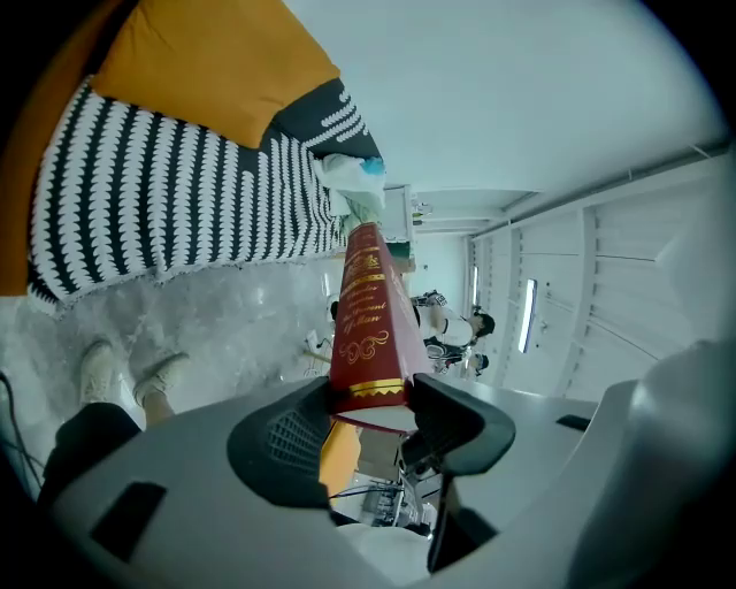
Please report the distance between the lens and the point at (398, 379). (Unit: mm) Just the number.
85
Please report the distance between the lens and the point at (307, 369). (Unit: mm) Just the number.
1241
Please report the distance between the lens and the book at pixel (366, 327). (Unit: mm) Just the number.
106
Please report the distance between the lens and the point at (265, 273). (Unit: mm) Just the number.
902
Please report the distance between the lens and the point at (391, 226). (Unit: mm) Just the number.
1570
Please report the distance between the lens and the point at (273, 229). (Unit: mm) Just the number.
527
